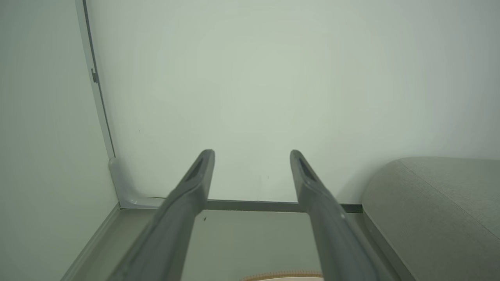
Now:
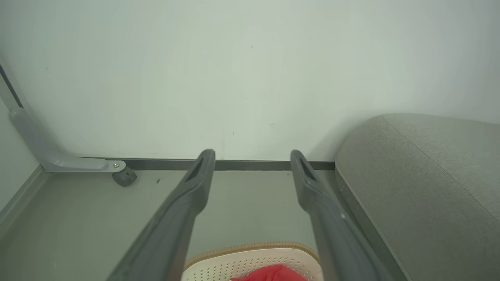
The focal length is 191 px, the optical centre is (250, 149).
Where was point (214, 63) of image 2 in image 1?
[255, 126]
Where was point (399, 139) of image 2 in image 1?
[414, 180]
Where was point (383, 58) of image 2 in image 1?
[390, 114]
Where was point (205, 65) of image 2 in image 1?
[248, 127]
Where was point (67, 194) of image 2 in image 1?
[134, 227]
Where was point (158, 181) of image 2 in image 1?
[204, 219]
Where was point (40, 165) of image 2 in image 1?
[118, 203]
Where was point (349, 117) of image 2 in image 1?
[369, 162]
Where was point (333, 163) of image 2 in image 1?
[360, 205]
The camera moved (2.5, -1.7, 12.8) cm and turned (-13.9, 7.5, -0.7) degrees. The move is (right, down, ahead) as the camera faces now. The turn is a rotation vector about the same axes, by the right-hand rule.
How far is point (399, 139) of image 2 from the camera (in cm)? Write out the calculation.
In image 1: (414, 180)
Lens distortion: too large to triangulate
Depth ~ 47.1 cm
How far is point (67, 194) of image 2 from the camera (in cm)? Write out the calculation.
In image 1: (134, 227)
Lens distortion: too large to triangulate
Depth ~ 52.3 cm
